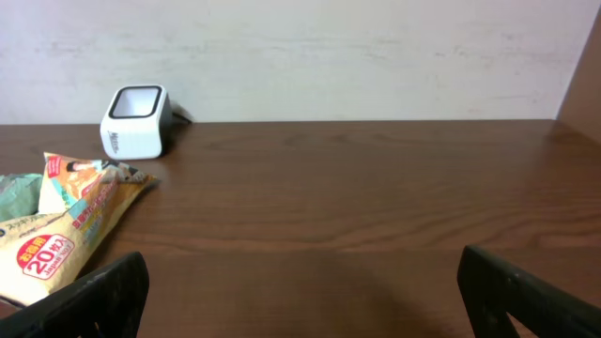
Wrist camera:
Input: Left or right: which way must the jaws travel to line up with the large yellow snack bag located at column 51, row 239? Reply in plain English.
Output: That's left.
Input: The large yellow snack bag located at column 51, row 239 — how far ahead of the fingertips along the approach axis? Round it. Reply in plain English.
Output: 6 inches along the approach axis.
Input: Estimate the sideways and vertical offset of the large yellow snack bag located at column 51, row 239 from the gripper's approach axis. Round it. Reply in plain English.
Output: It's 9 inches left and 4 inches down in the gripper's frame.
